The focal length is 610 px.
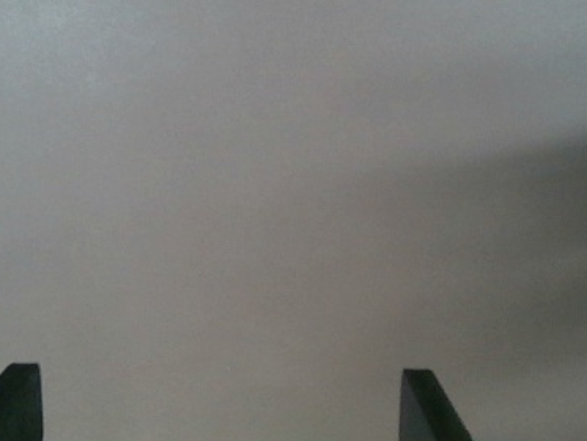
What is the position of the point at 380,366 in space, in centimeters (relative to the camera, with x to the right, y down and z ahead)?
(9.2, 15.5, 67.5)

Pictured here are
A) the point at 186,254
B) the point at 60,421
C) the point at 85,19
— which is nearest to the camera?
the point at 85,19

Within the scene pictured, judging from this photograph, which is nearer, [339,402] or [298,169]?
[298,169]

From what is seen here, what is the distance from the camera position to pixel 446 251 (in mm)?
640

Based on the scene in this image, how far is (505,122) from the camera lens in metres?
0.604

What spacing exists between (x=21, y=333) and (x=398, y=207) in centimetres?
41.7

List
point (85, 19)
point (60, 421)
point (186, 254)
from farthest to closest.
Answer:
point (60, 421) → point (186, 254) → point (85, 19)

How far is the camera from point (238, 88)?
57.9 cm

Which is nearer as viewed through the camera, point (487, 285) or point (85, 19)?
point (85, 19)

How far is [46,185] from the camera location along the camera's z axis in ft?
1.956

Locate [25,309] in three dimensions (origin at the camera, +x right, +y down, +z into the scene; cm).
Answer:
(-28.1, 9.3, 63.4)

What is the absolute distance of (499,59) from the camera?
58.6cm

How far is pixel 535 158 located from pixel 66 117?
0.465 m

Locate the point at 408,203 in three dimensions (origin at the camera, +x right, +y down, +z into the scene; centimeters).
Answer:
(11.5, -1.8, 62.3)

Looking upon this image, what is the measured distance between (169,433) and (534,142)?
49.5cm

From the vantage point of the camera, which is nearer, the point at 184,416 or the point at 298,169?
the point at 298,169

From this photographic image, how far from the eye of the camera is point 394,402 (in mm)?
688

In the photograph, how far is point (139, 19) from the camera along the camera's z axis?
0.555 meters

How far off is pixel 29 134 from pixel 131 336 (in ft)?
0.768

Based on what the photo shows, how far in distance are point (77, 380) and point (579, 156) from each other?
0.572 meters

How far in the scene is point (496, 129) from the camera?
23.85 inches

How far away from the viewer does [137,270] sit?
628mm

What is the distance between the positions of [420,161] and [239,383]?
30.4 cm
